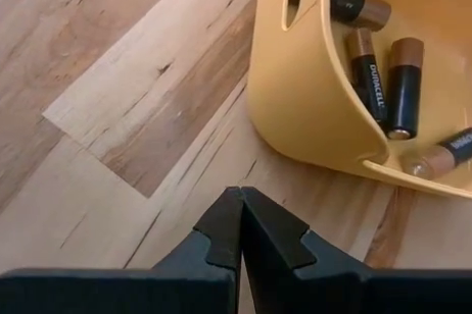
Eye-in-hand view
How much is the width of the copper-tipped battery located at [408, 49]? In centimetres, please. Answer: 1.4 centimetres.
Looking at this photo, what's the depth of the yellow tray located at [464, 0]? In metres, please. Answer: 0.150 metres.
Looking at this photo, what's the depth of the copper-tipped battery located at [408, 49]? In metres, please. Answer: 0.152 metres.
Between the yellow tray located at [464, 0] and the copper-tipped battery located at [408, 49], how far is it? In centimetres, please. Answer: 3.3 centimetres.
